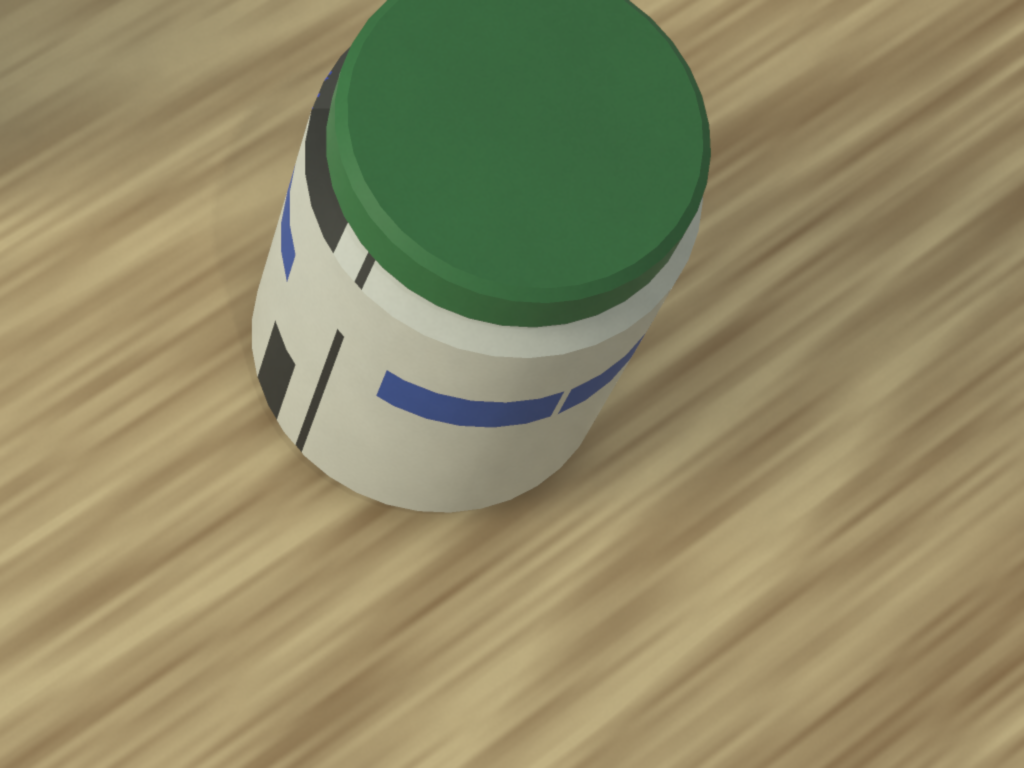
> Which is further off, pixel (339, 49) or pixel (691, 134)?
pixel (339, 49)
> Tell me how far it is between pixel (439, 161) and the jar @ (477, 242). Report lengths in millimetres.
17
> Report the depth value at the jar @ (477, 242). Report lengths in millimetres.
567
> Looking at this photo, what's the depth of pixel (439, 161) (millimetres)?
572
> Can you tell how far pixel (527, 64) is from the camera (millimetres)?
583
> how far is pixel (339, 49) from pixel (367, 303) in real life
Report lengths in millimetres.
131
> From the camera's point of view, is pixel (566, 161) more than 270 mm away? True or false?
true
